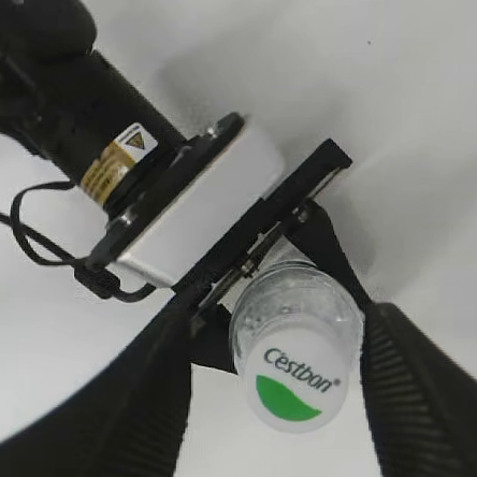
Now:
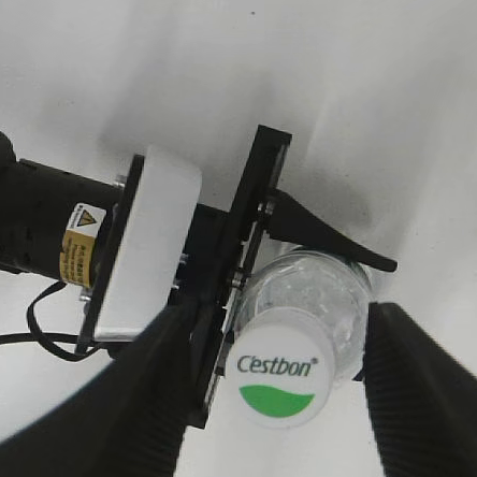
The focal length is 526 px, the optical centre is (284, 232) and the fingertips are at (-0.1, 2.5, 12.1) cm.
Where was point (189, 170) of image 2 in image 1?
[278, 156]
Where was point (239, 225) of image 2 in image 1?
[269, 218]
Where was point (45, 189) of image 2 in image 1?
[108, 92]
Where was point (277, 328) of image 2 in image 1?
[316, 338]
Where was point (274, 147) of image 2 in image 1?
[330, 165]
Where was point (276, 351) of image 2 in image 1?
[304, 358]
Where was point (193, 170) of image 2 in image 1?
[281, 158]
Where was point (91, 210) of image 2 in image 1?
[145, 135]
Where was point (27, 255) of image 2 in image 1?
[60, 144]
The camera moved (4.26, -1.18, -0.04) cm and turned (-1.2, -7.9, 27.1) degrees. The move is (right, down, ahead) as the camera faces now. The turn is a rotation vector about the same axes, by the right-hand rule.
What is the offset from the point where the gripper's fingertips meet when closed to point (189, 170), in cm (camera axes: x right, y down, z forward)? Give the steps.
In image 1: (278, 156)
Lens distortion: small
Corrected for the turn = (278, 156) rotated by (1.2, 7.9, -27.1) degrees = (311, 139)
Shift in x = 311 - 189 = 122 px
Pixels from centre = 311 - 284 = 27 px
Depth = (focal length * move right - pixels from centre * move ahead) / shift = (526 * 4.26 - 27 * (-0.04)) / 122 = (2240.76 - (-1.08)) / 122 = 2241.84 / 122 = 18.4 cm
Right of the camera = (x - centre x) * depth / focal length = (189 - 284) * 18.4 / 526 = -3.3 cm
Down from the camera = (y - centre y) * depth / focal length = (170 - 232) * 18.4 / 526 = -2.2 cm
From the fingertips = (right, down, depth) - fingertips = (-3.3, -2.2, 18.4) - (-0.1, 2.5, 12.1) = (-3.2, -4.7, 6.3) cm
Would the fingertips close on that exact spot? no
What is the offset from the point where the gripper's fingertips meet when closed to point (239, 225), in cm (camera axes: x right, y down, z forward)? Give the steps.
In image 1: (269, 218)
Lens distortion: small
Corrected for the turn = (269, 218) rotated by (1.2, 7.9, -27.1) degrees = (332, 199)
Shift in x = 332 - 239 = 93 px
Pixels from centre = 332 - 284 = 48 px
Depth = (focal length * move right - pixels from centre * move ahead) / shift = (526 * 4.26 - 48 * (-0.04)) / 93 = (2240.76 - (-1.92)) / 93 = 2242.68 / 93 = 24.1 cm
Right of the camera = (x - centre x) * depth / focal length = (239 - 284) * 24.1 / 526 = -2.1 cm
Down from the camera = (y - centre y) * depth / focal length = (225 - 232) * 24.1 / 526 = -0.3 cm
From the fingertips = (right, down, depth) - fingertips = (-2.1, -0.3, 24.1) - (-0.1, 2.5, 12.1) = (-2.0, -2.8, 12.0) cm
Would the fingertips close on that exact spot? no
